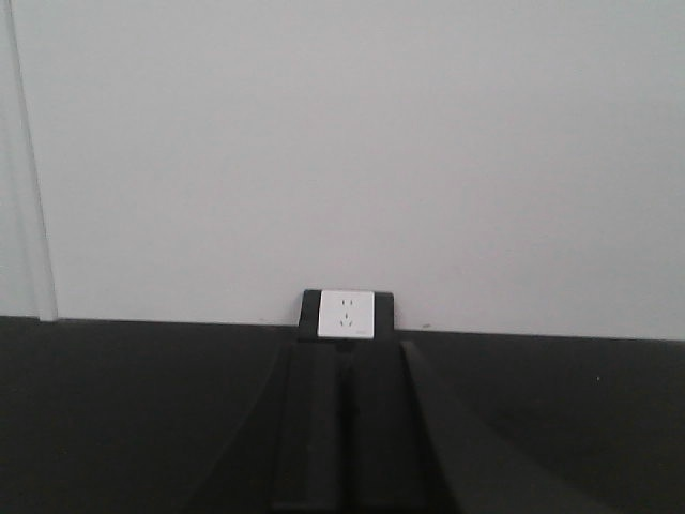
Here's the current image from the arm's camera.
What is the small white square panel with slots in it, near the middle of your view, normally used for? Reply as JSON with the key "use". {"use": "plugging in electrical devices to get power"}
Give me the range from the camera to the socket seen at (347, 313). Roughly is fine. 0.82 m.
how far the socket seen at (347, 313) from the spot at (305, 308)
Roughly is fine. 0.07 m.
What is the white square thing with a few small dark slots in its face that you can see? It is an electrical power socket.
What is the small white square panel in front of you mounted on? The white panel is mounted on a black housing.
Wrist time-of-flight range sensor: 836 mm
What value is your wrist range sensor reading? It reads 836 mm.
